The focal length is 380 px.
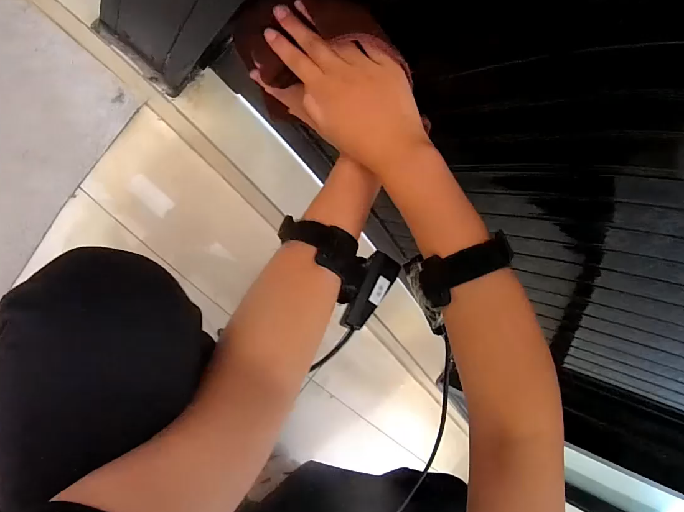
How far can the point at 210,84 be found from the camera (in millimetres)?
428

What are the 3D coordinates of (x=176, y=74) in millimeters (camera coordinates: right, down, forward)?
(-187, -222, 390)

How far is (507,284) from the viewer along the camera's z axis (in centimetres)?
23.8

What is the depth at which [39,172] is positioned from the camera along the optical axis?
374 mm

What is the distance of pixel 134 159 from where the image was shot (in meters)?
0.45

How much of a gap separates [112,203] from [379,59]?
0.39 metres

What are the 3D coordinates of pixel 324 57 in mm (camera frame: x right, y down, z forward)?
(-6, -154, 271)

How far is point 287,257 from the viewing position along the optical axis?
0.28 metres

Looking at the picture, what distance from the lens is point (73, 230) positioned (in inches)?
16.16

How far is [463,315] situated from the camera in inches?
9.67

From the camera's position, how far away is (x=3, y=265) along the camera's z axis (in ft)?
1.16

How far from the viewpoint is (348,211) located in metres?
0.31

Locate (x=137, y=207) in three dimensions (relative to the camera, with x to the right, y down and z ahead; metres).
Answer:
(-0.274, -0.069, 0.461)
